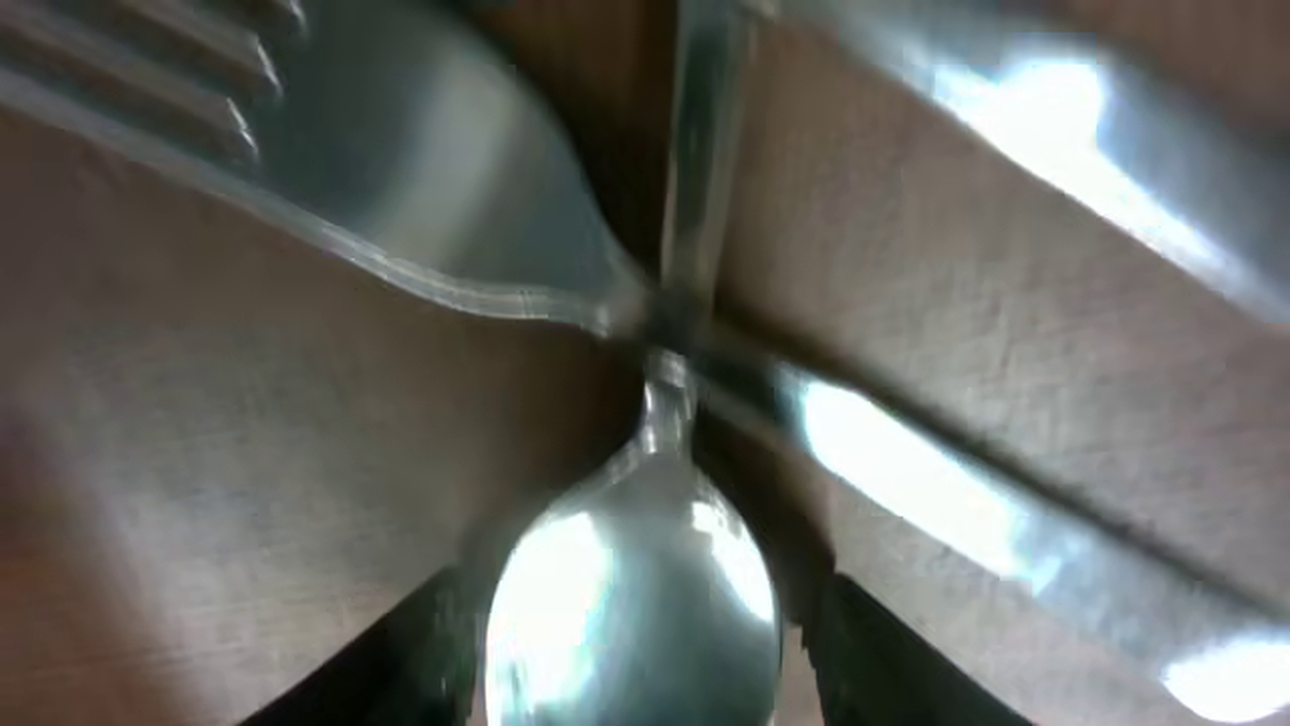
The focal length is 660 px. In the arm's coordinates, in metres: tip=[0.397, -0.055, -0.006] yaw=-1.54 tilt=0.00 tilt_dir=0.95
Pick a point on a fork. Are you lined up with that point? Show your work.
Fork: pixel (383, 164)
Going straight down, the gripper lands at: (637, 600)
Gap right in the image ≈ -0.028 m
Gap up in the image ≈ 0.061 m
Image right, in the arm's axes = (cos(yaw), sin(yaw)) = (cos(-1.54), sin(-1.54)) = (0.031, -1.000)
Image up, in the arm's axes = (-sin(yaw), cos(yaw)) = (1.000, 0.031)
Move = gap right * image right + gap up * image up = -0.028 * (0.031, -1.000) + 0.061 * (1.000, 0.031) = (0.060, 0.030) m
Goal = tip + move = (0.397, -0.055) + (0.060, 0.030) = (0.457, -0.025) m
Length of the move = sqrt(0.060^2 + 0.030^2) = 0.067 m
Lined up (within 0.02 m)? 0.067 >= 0.02, so no
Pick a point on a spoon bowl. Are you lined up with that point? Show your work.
Spoon bowl: pixel (635, 593)
Going straight down, the gripper lands at: (637, 600)
Gap right in the image ≈ -0.001 m
Gap up in the image ≈ 0.008 m
Image right, in the arm's axes = (cos(yaw), sin(yaw)) = (cos(-1.54), sin(-1.54)) = (0.031, -1.000)
Image up, in the arm's axes = (-sin(yaw), cos(yaw)) = (1.000, 0.031)
Move = gap right * image right + gap up * image up = -0.001 * (0.031, -1.000) + 0.008 * (1.000, 0.031) = (0.008, 0.001) m
Goal = tip + move = (0.397, -0.055) + (0.008, 0.001) = (0.405, -0.054) m
Length of the move = sqrt(0.008^2 + 0.001^2) = 0.008 m
Lined up (within 0.02 m)? 0.008 < 0.02, so yes
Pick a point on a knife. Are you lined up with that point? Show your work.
Knife: pixel (1073, 138)
Going straight down, the gripper lands at: (637, 600)
Gap right in the image ≈ 0.046 m
Gap up in the image ≈ 0.065 m
Image right, in the arm's axes = (cos(yaw), sin(yaw)) = (cos(-1.54), sin(-1.54)) = (0.031, -1.000)
Image up, in the arm's axes = (-sin(yaw), cos(yaw)) = (1.000, 0.031)
Move = gap right * image right + gap up * image up = 0.046 * (0.031, -1.000) + 0.065 * (1.000, 0.031) = (0.066, -0.044) m
Goal = tip + move = (0.397, -0.055) + (0.066, -0.044) = (0.463, -0.099) m
Length of the move = sqrt(0.066^2 + (-0.044)^2) = 0.079 m
Lined up (within 0.02 m)? 0.079 >= 0.02, so no
